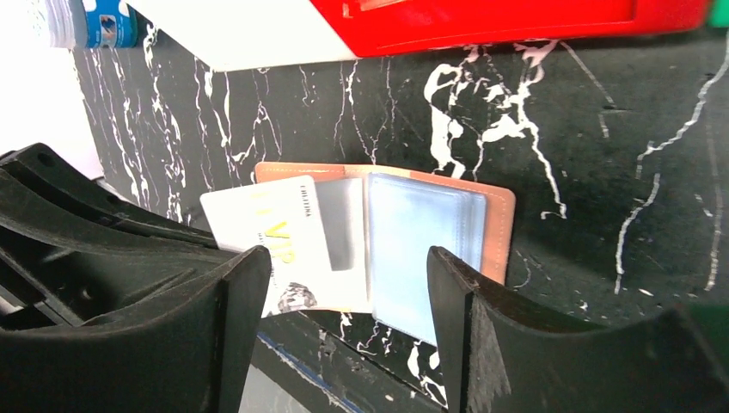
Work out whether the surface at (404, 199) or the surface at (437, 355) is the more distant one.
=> That's the surface at (437, 355).
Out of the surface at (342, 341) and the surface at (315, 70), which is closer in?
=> The surface at (315, 70) sits closer.
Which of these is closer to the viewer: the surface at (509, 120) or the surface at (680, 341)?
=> The surface at (680, 341) sits closer.
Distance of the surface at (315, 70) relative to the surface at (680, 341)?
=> About 226 millimeters.
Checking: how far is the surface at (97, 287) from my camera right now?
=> Somewhere near 171 millimeters.
